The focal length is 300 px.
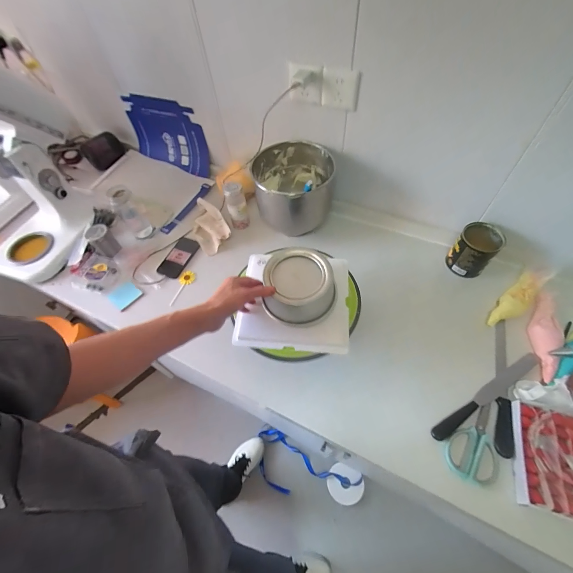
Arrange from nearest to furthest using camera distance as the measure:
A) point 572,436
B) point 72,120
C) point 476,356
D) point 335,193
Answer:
point 572,436 < point 476,356 < point 335,193 < point 72,120

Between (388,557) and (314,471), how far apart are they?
44.0cm

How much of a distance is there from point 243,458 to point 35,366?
44.11 inches

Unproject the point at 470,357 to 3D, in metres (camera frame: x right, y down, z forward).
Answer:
(0.433, 0.166, 0.702)

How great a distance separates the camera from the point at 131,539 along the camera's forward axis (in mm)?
252

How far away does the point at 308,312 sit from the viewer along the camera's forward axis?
2.022 feet

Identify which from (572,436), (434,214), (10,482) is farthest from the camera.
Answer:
(434,214)

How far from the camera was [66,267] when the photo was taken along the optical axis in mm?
892

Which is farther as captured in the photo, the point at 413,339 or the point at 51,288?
the point at 51,288

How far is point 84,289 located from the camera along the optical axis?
2.793 feet

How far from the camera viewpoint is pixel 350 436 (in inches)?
25.30

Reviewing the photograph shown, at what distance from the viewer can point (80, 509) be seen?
227 millimetres

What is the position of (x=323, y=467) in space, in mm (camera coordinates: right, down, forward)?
(156, 758, 1250)

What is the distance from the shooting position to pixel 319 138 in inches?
32.11

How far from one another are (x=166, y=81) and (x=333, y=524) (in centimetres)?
177.5

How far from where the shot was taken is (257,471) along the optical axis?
1.259 meters

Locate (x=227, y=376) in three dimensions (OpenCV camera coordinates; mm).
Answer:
(-133, 201, 668)

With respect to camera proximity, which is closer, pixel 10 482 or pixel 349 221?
pixel 10 482

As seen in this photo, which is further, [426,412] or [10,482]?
[426,412]

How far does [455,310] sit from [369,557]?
3.799 ft

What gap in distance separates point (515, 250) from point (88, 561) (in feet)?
3.504

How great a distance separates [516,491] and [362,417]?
293 millimetres

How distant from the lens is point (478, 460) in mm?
589
